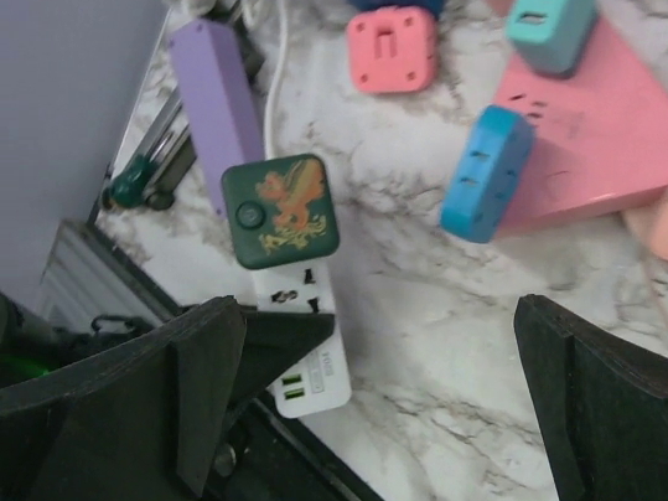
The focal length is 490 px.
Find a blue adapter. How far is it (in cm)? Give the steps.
Location: (487, 174)
Endpoints: (462, 236), (513, 113)
Span in pixels = √((513 - 462)² + (236 - 113)²) = 133 px
True span ≈ 6.0 cm
Depth = focal length · true span / span in pixels = 490 · 6.0 / 133 = 22.1 cm
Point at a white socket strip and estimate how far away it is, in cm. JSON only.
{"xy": [324, 385], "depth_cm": 32.0}
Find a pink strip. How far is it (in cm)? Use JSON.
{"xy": [606, 129], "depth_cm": 24.3}
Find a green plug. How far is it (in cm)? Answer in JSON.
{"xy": [279, 210], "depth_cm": 25.6}
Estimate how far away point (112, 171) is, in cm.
59.6
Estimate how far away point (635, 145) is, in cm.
23.5
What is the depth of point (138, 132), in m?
0.538
